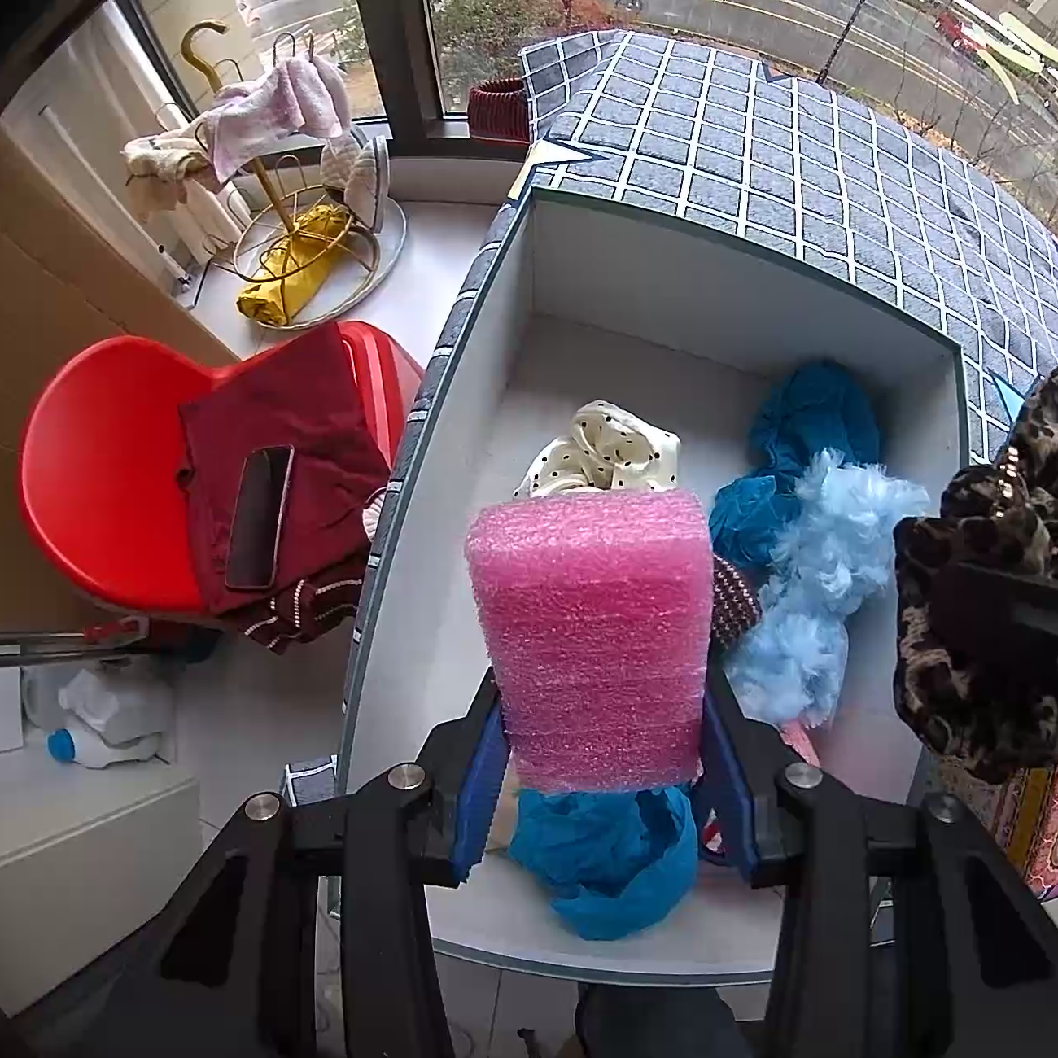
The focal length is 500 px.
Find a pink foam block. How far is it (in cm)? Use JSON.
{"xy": [591, 589], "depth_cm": 8.3}
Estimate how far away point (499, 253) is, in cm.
15.0
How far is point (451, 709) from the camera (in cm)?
22.3
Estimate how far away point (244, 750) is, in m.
0.705
